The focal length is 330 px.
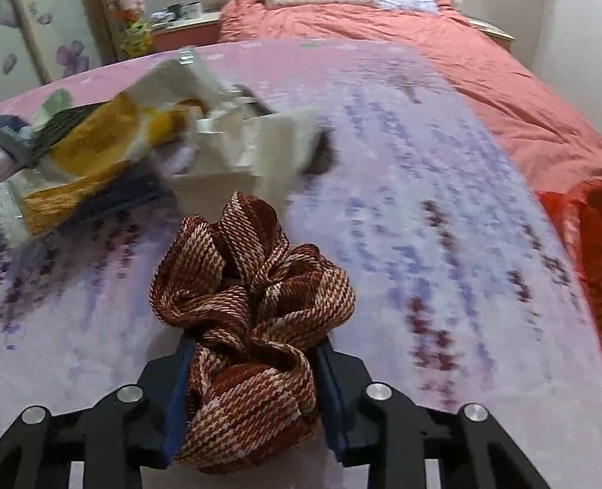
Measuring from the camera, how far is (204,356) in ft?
0.306

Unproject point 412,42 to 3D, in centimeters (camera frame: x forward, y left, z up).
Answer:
(119.6, -51.1, 86.6)

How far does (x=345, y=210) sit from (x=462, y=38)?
1723 mm

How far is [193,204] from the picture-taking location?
157mm

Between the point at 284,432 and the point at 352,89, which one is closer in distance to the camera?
the point at 284,432

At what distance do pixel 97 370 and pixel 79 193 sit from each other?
3.24 inches

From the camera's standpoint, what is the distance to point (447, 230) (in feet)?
0.566

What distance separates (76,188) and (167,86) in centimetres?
6.8

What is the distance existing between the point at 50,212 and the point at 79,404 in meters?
0.088

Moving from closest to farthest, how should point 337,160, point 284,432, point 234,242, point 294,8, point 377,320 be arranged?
point 284,432
point 234,242
point 377,320
point 337,160
point 294,8

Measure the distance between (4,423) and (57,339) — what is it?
56mm

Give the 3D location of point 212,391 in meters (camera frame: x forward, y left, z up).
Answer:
(0.083, 0.023, -0.041)

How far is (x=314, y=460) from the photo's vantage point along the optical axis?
0.337 ft

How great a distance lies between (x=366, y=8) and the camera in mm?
1518

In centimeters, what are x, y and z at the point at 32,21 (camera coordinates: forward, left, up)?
(89.4, 120.1, 107.3)

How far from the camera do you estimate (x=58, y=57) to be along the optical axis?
3.908 feet

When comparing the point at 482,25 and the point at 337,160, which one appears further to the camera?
the point at 482,25

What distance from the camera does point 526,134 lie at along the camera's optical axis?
74.4 centimetres

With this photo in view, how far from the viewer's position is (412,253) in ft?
0.534

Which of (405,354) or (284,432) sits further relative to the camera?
(405,354)

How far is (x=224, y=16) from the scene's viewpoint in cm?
145.9

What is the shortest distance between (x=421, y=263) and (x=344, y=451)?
114 mm

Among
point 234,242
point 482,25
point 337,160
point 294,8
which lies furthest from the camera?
point 482,25
